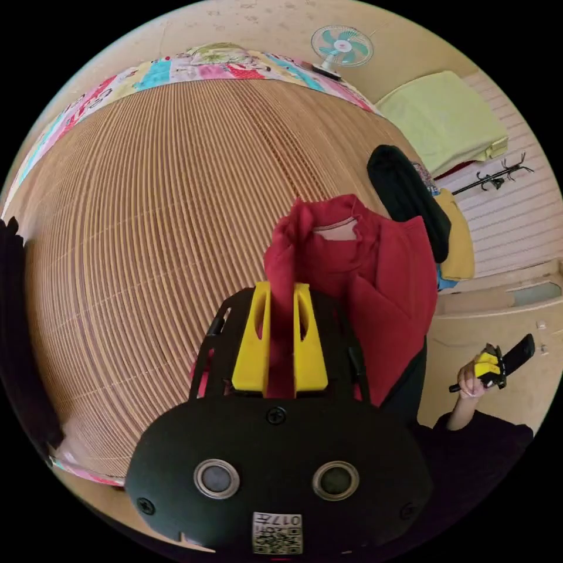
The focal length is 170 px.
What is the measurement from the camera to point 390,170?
0.949 ft

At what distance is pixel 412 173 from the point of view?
25.3cm

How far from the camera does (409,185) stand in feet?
0.90

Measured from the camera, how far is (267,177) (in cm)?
23.9

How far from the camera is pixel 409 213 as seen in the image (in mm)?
304
